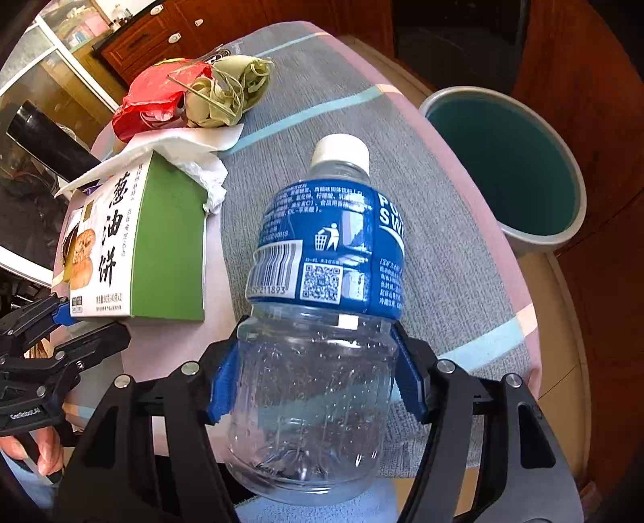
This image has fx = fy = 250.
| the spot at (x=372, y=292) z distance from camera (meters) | 0.09 |
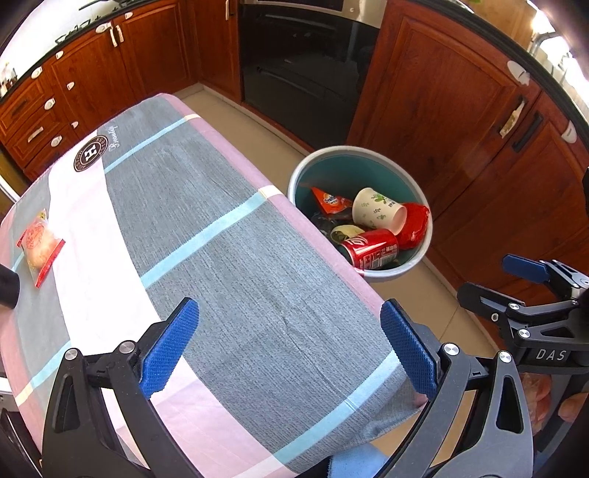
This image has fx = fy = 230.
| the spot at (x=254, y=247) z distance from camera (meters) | 0.21 |
